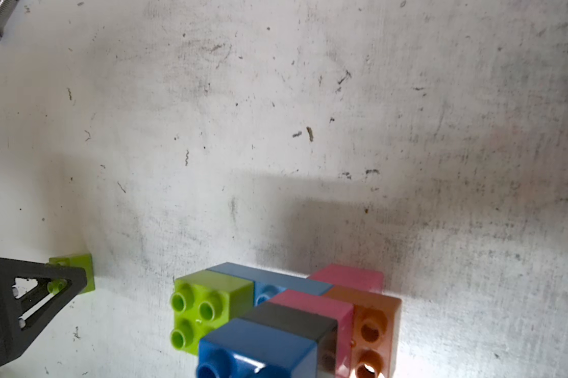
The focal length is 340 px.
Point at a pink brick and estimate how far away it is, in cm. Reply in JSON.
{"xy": [363, 279], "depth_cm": 18.2}
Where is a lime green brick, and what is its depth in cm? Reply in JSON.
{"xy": [213, 296], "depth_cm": 16.4}
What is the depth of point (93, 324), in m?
0.305
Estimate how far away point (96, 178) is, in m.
0.292
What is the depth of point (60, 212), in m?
0.316
